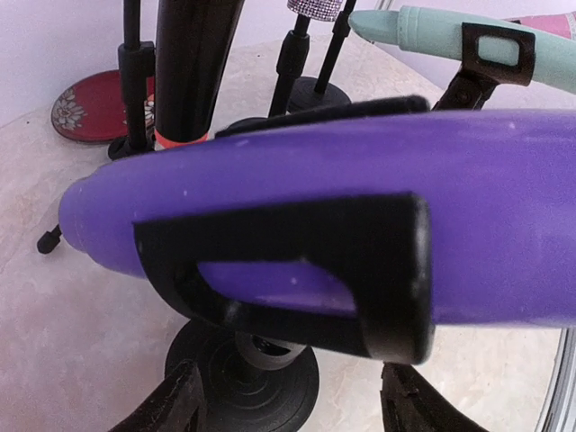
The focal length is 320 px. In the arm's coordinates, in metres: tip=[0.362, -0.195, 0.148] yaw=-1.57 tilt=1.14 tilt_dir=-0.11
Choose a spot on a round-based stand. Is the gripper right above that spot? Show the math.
Round-based stand: pixel (248, 400)
Spot straight below the gripper: (292, 373)
Error right in the image ≈ -0.002 m
Error up in the image ≈ 0.003 m
Image right, in the arm's axes = (cos(yaw), sin(yaw)) = (cos(-1.57), sin(-1.57)) = (0.001, -1.000)
Image up, in the arm's axes = (-sin(yaw), cos(yaw)) = (1.000, 0.001)
Move = error right × image right + error up × image up = -0.002 × (0.001, -1.000) + 0.003 × (1.000, 0.001) = (0.003, 0.002) m
New position = tip + move = (0.362, -0.195) + (0.003, 0.002) = (0.365, -0.193) m
Length of the move = √(0.003² + 0.002²) = 0.004 m
Lined up (within 0.02 m)? 0.004 < 0.02, so yes
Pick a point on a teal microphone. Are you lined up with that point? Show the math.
Teal microphone: pixel (425, 31)
Spot straight below the gripper: (292, 373)
Error right in the image ≈ 0.069 m
Error up in the image ≈ 0.162 m
Image right, in the arm's axes = (cos(yaw), sin(yaw)) = (cos(-1.57), sin(-1.57)) = (0.001, -1.000)
Image up, in the arm's axes = (-sin(yaw), cos(yaw)) = (1.000, 0.001)
Move = error right × image right + error up × image up = 0.069 × (0.001, -1.000) + 0.162 × (1.000, 0.001) = (0.162, -0.069) m
New position = tip + move = (0.362, -0.195) + (0.162, -0.069) = (0.524, -0.264) m
Length of the move = √(0.162² + (-0.069)²) = 0.176 m
Lined up (within 0.02 m)? 0.176 ≥ 0.02, so no
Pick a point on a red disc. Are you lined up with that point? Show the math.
Red disc: pixel (88, 114)
Spot straight below the gripper: (292, 373)
Error right in the image ≈ -0.221 m
Error up in the image ≈ 0.285 m
Image right, in the arm's axes = (cos(yaw), sin(yaw)) = (cos(-1.57), sin(-1.57)) = (0.001, -1.000)
Image up, in the arm's axes = (-sin(yaw), cos(yaw)) = (1.000, 0.001)
Move = error right × image right + error up × image up = -0.221 × (0.001, -1.000) + 0.285 × (1.000, 0.001) = (0.285, 0.221) m
New position = tip + move = (0.362, -0.195) + (0.285, 0.221) = (0.647, 0.026) m
Length of the move = √(0.285² + 0.221²) = 0.361 m
Lined up (within 0.02 m)? 0.361 ≥ 0.02, so no
